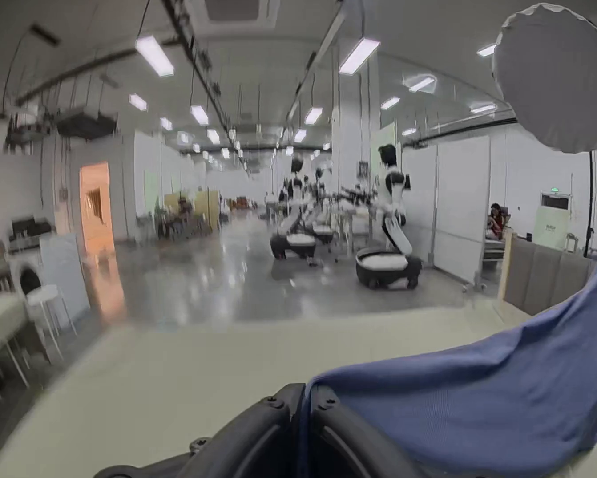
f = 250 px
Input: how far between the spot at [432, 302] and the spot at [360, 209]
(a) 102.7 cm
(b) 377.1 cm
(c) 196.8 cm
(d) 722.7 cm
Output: (c)
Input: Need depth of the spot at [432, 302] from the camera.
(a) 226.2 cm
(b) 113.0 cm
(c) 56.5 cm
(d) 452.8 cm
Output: (a)
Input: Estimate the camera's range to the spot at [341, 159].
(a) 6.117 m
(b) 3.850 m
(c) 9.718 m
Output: (a)
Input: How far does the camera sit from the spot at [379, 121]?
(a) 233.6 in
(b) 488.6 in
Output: (a)
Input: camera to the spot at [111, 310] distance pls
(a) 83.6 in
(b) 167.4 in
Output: (a)
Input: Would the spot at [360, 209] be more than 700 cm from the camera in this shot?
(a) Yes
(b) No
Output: (b)
